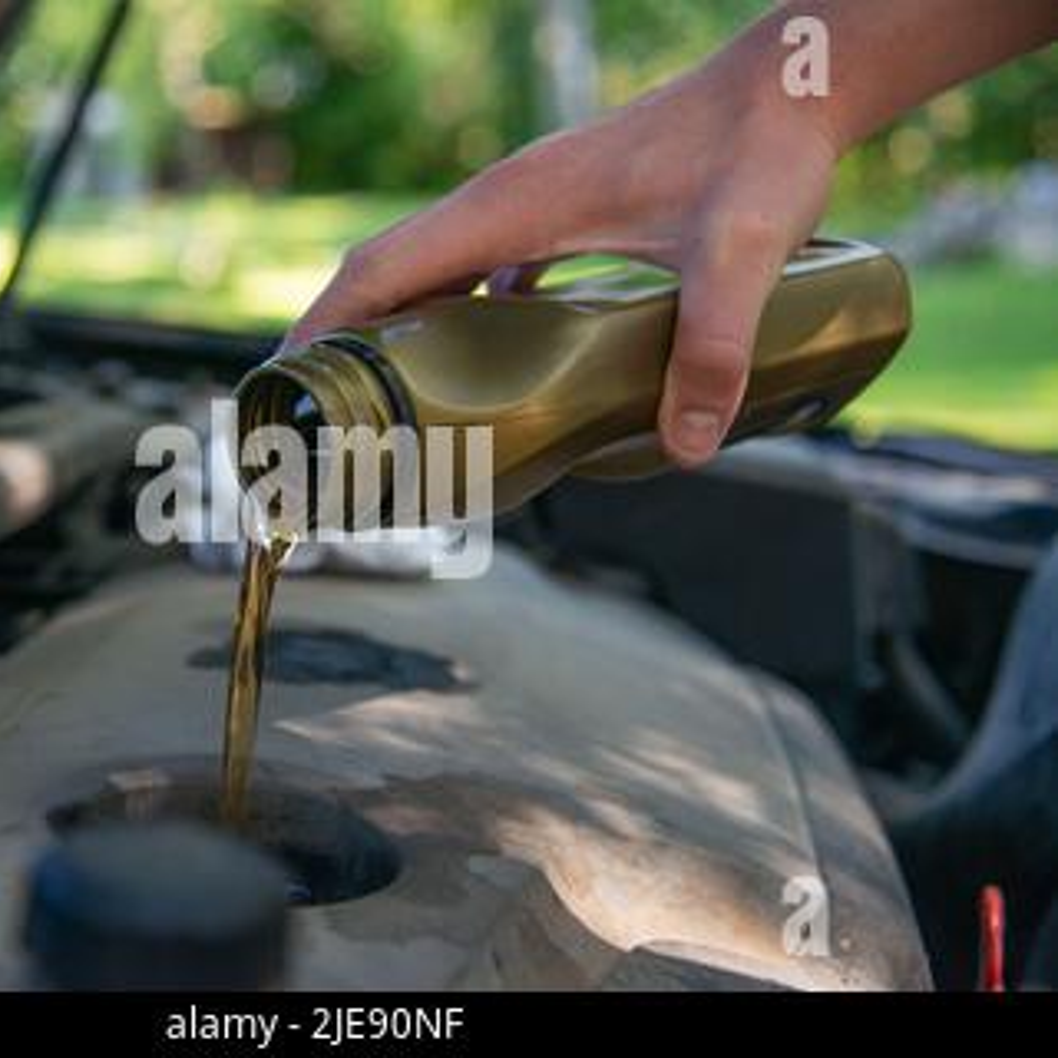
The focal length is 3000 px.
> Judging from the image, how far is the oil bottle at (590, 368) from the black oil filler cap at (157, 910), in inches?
11.5 in.
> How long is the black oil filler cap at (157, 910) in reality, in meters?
0.062 m.
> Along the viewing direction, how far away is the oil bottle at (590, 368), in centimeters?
94.0 cm.
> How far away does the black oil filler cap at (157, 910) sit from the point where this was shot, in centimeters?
71.7 cm.
